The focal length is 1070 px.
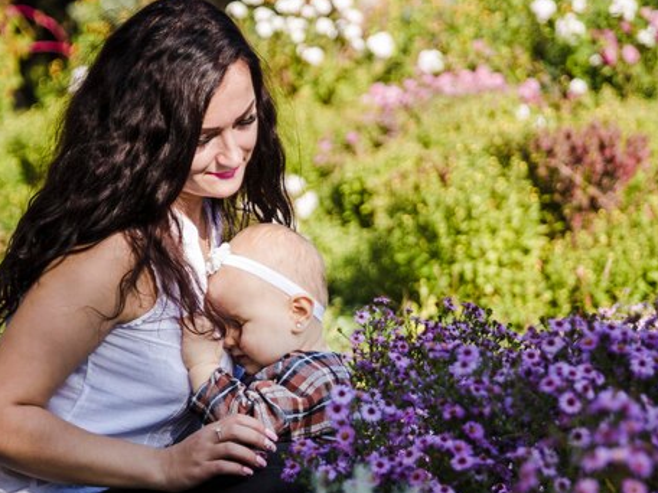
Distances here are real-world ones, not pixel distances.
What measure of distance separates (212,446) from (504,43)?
767cm

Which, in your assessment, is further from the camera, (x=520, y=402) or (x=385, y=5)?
(x=385, y=5)

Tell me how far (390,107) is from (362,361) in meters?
5.73

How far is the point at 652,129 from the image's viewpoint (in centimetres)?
611

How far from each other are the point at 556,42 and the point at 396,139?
214cm

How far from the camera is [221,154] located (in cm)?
243

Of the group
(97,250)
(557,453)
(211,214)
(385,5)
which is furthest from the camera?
(385,5)

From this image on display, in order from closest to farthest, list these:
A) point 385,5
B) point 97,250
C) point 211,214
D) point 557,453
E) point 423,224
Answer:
point 557,453 → point 97,250 → point 211,214 → point 423,224 → point 385,5

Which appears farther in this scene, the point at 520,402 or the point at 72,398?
the point at 72,398

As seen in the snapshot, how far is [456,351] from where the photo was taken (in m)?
1.95

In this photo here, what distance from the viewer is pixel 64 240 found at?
7.11 ft

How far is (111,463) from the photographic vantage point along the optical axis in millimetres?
2107

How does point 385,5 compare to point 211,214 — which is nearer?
point 211,214

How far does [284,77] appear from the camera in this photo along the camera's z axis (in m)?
9.52

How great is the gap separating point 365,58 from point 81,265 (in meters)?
7.75

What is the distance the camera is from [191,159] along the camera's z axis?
2.34 m

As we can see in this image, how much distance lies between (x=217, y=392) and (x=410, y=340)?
430 millimetres

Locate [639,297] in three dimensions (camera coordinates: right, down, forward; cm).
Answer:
(136, 22, 471)

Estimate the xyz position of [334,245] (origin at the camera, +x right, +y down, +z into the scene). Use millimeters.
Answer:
(29, -4, 6108)

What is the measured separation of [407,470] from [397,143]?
16.7ft

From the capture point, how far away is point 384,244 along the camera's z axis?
18.0 ft

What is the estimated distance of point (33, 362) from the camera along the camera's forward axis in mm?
2051

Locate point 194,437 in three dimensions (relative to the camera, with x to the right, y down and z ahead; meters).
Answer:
(-0.27, 0.38, 2.12)
